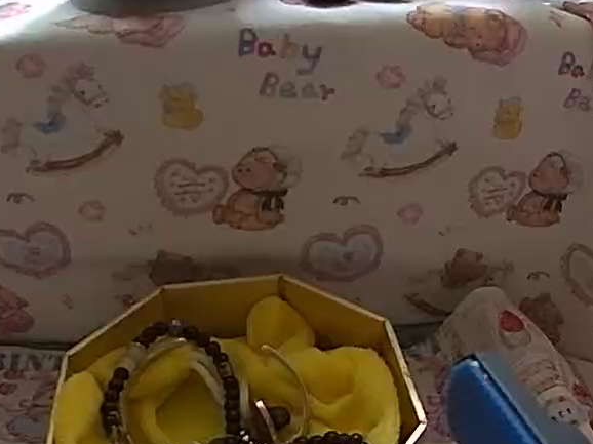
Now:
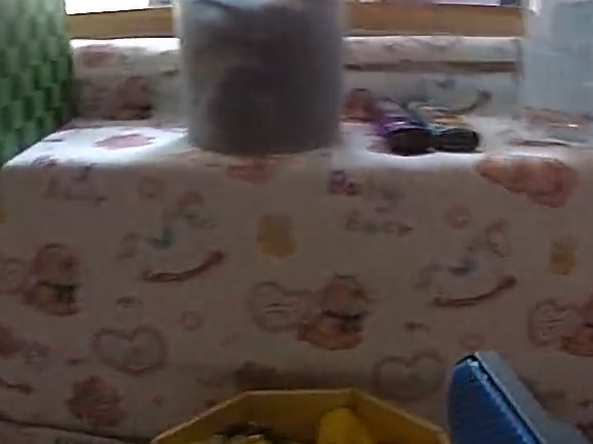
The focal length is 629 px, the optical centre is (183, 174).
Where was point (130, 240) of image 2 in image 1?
[14, 128]
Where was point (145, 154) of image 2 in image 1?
[22, 27]
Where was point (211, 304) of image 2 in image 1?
[113, 190]
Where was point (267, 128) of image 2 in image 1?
out of view
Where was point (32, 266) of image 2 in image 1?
out of view
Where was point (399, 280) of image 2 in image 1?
[325, 150]
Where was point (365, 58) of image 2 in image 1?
out of view
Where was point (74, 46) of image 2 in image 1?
out of view
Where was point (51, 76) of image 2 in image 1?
out of view
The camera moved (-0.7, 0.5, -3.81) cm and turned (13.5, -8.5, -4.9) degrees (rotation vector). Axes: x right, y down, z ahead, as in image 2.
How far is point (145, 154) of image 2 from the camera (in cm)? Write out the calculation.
Match in image 1: (22, 27)
Lens distortion: too large to triangulate
Estimated depth ≈ 28.7 cm
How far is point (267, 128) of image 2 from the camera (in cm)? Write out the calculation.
Match in image 1: out of view, so can't triangulate
Estimated depth ≈ 28.0 cm
